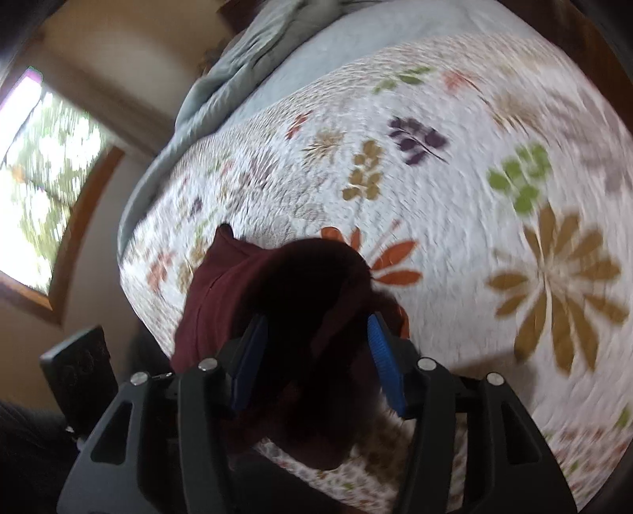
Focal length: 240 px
When the spot at (497, 199) and the spot at (112, 311) are compared by distance to the camera, the closer is the spot at (497, 199).
Of the spot at (450, 191) and the spot at (235, 72), the more distant from the viewpoint is the spot at (235, 72).
In camera coordinates, the spot at (390, 206) has a depth of 10 inches.
From the lens, the spot at (488, 282) is about 6 inches away.
The spot at (458, 175) lies at roughly 8 inches from the camera.
